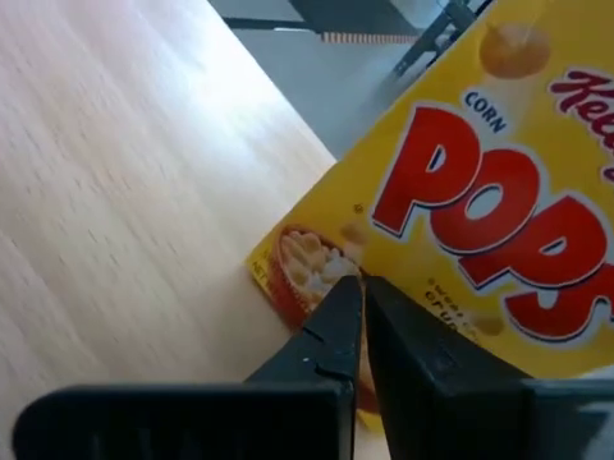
<question>How far is the spot at (369, 334) from me, looking through this camera?</question>
<answer>9.4 centimetres</answer>
<question>I want to know how far the spot at (379, 23) is from the camera.</question>
<answer>292.8 centimetres</answer>
<question>So how far away from us is the spot at (291, 173) in this picture?</question>
<answer>18.5 centimetres</answer>
<question>Can you tell how far the spot at (138, 343) is from the camera?</question>
<answer>11.4 centimetres</answer>
<question>What distance separates the spot at (291, 173) from the spot at (379, 23)?</question>
<answer>315.0 centimetres</answer>
<question>Could you work out the distance between the spot at (106, 285) and the spot at (369, 334)?</question>
<answer>7.4 centimetres</answer>
<question>I'd like the distance from the camera to the spot at (315, 270).</question>
<answer>12.3 centimetres</answer>
